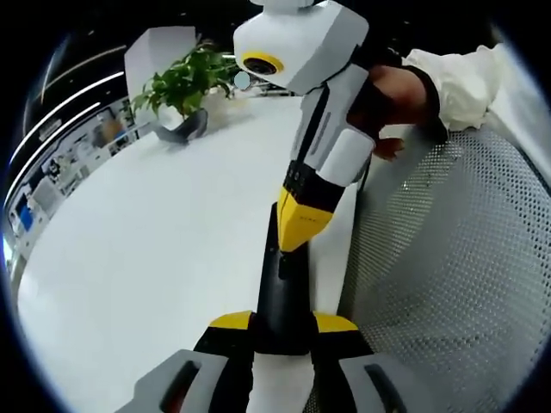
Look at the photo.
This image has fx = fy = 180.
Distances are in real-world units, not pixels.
the point at <152, 178>–the point at <271, 276> distance: 34.2cm.
the point at <263, 165> camera distance: 29.1cm.
the point at <207, 149>–the point at <238, 299> distance: 36.6cm.
